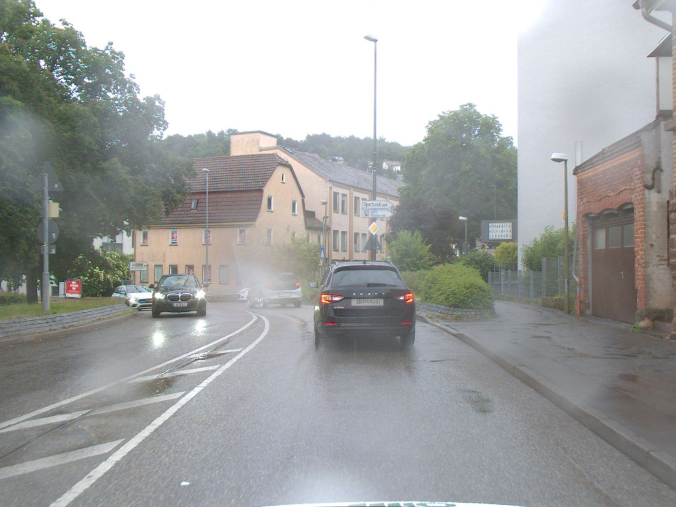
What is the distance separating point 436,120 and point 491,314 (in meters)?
50.5

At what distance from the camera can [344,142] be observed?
94.1 feet

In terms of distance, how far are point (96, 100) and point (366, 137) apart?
11568 millimetres

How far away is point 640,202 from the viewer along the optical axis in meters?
13.2

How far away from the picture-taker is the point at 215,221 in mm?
58336

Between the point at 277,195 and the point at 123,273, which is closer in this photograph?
the point at 277,195

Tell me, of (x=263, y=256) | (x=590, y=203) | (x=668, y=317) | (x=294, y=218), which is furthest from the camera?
(x=294, y=218)

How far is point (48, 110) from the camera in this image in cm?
2740

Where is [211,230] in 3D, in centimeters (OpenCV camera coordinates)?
(-1082, -188, 5876)

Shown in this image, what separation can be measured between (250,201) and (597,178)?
44276mm

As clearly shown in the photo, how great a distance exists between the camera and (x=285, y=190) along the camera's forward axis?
2393 inches

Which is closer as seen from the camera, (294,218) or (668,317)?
(668,317)

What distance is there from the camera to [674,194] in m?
11.7

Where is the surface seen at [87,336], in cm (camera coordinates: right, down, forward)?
(-545, 173, 1510)

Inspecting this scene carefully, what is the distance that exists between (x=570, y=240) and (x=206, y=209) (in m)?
43.2

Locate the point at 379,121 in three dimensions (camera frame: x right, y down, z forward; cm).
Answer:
(173, -524, 2844)

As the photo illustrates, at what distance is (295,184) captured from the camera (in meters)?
62.2

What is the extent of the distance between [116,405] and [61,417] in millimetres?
595

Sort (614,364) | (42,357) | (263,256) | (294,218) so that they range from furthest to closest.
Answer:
(294,218) > (263,256) > (42,357) > (614,364)

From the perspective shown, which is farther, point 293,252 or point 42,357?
point 293,252

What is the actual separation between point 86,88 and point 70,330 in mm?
18569

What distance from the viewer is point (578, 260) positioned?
17652mm

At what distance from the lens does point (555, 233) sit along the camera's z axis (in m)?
23.7
